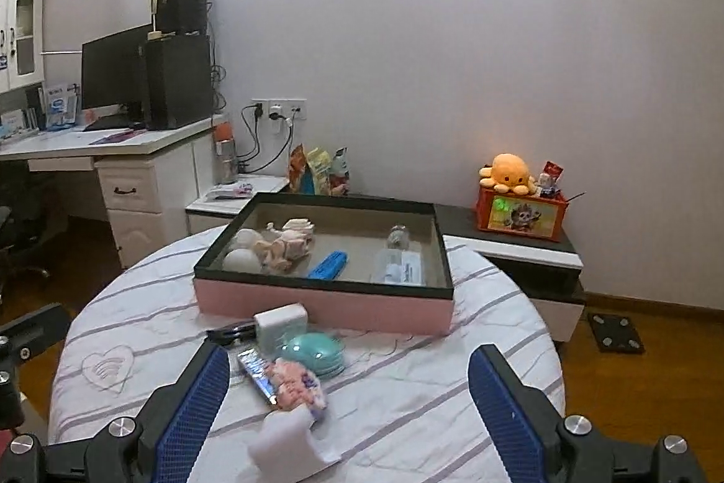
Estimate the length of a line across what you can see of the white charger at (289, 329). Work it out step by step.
Real size: about 5.4 cm
Edges: (255, 340), (308, 324)
Size in the image = sqrt((308 - 255)^2 + (340 - 324)^2) = 55 px
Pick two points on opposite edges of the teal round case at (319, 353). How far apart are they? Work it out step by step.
Real size: about 5.9 cm
Edges: (287, 337), (345, 366)
Size in the image = sqrt((345 - 287)^2 + (366 - 337)^2) = 65 px
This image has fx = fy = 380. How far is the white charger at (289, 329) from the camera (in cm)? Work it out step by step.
Depth = focal length * real size / size in the image = 380 * 5.4 / 55 = 37.3 cm
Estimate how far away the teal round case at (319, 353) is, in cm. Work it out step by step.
Depth = focal length * real size / size in the image = 380 * 5.9 / 65 = 34.5 cm
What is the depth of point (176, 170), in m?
1.287
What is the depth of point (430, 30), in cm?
122.7
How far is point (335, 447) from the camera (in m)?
0.269
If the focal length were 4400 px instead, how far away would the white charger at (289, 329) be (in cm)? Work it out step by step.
Depth = focal length * real size / size in the image = 4400 * 5.4 / 55 = 432.0 cm
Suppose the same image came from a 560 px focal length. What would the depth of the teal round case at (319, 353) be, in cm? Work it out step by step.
Depth = focal length * real size / size in the image = 560 * 5.9 / 65 = 50.8 cm
